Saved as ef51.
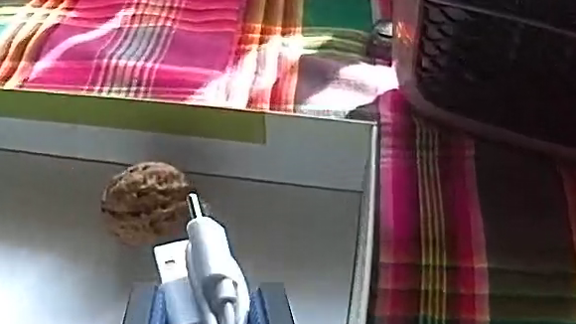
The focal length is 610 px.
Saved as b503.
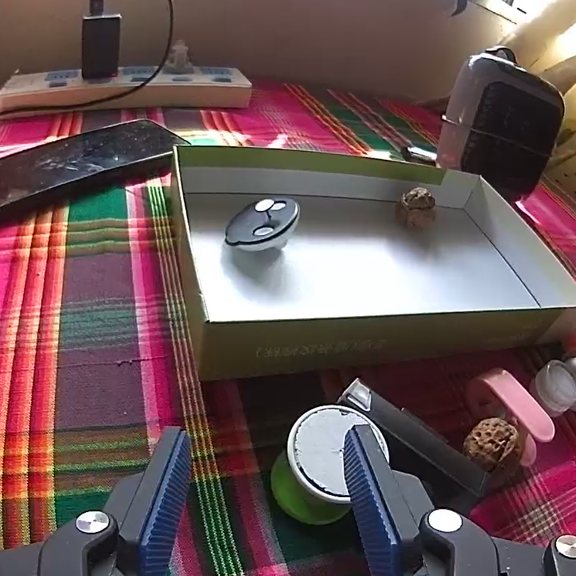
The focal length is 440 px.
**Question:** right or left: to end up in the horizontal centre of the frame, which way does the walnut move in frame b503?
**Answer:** Left

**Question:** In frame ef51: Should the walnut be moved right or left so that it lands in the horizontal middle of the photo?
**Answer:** Right

